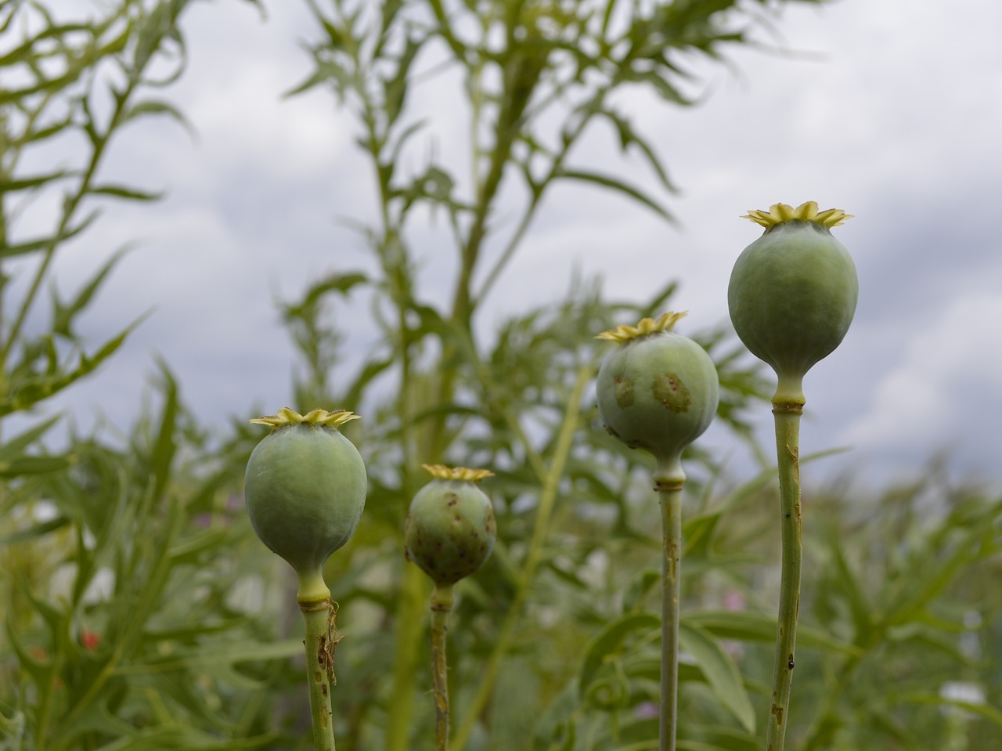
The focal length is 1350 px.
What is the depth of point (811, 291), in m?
0.423
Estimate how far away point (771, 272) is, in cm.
42.3
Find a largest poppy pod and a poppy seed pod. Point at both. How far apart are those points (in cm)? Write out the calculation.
Largest poppy pod: at (306, 490), depth ~ 41.5 cm
Poppy seed pod: at (794, 290), depth ~ 42.3 cm
Difference across the image ~ 16.4 cm
Depth difference = 42.3 - 41.5 = 0.8 cm
Straight-line distance = sqrt(difference across the image**2 + depth difference**2) = sqrt(16.4**2 + 0.8**2) = 16.4 cm
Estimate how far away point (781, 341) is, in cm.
42.7
